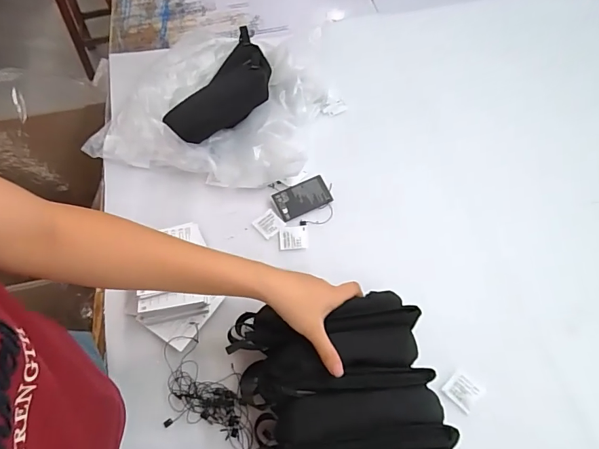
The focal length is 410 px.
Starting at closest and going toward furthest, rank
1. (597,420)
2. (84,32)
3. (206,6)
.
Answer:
(597,420) → (206,6) → (84,32)

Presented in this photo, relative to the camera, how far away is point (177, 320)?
1.834 feet

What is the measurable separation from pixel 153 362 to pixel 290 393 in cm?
20.0

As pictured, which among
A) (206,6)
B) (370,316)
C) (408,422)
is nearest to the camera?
(408,422)

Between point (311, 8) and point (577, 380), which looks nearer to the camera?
point (577, 380)

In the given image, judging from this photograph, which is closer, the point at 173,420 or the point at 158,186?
the point at 173,420

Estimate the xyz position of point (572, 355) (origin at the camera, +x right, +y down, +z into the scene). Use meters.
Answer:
(0.359, 0.174, 0.578)

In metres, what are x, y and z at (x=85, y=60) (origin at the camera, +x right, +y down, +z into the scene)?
(-0.986, -0.754, 1.831)

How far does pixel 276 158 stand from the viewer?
0.634 meters

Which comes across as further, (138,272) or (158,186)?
(158,186)

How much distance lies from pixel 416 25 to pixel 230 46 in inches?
16.09

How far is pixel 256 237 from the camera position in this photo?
640 mm

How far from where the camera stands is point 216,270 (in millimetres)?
408

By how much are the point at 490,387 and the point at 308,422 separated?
0.285m

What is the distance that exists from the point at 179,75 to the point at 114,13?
37.6 cm

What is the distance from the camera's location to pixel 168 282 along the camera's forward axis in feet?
1.311

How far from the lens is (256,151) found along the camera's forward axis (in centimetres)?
65.3

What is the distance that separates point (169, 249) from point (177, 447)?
26.6 centimetres

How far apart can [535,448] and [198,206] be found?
572 mm

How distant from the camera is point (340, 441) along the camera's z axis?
1.436ft

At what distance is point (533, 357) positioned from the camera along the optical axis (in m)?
0.587

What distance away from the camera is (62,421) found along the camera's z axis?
0.954ft

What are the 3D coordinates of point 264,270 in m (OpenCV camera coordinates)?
(-0.038, 0.048, 0.430)
